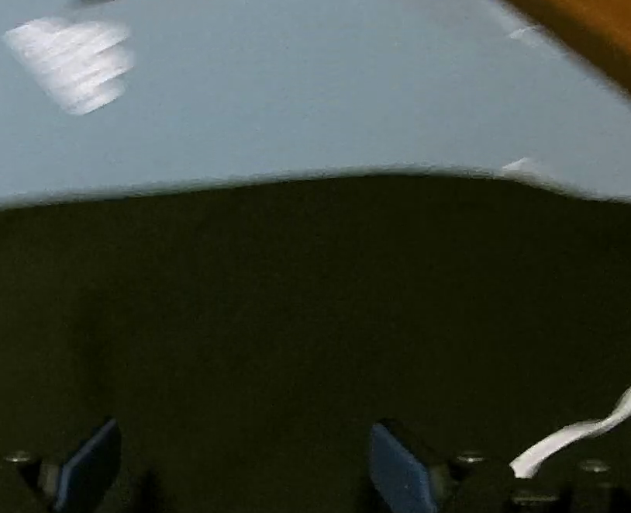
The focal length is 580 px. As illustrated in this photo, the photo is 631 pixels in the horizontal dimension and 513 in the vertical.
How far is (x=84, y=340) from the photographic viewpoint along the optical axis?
215 mm

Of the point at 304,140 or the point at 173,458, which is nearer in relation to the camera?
the point at 173,458

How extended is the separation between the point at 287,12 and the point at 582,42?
351mm

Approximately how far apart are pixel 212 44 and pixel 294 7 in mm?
117

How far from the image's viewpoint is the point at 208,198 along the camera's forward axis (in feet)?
0.90

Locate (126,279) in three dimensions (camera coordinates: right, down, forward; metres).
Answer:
(-0.080, 0.009, 0.237)

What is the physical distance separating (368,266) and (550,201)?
14.3 centimetres

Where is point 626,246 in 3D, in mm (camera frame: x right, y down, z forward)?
(196, -9, 325)

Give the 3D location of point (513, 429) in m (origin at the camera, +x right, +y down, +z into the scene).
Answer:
(0.085, 0.071, 0.227)

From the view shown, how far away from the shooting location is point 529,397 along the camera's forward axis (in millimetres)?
240

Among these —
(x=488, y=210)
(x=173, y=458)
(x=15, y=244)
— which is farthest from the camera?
(x=488, y=210)

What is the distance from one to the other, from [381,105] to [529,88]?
183 mm

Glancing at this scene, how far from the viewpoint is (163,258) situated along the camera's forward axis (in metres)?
0.25

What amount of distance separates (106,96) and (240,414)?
231mm

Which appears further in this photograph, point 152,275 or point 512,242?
point 512,242

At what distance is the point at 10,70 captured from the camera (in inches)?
13.37

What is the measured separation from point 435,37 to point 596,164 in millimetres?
191

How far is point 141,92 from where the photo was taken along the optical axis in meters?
0.35

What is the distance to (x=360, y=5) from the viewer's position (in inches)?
20.79

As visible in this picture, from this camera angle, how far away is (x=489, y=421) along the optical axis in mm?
227

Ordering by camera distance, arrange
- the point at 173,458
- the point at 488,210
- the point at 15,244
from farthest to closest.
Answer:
the point at 488,210 → the point at 15,244 → the point at 173,458

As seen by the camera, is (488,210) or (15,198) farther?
(488,210)

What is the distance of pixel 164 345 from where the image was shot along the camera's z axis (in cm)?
22.4
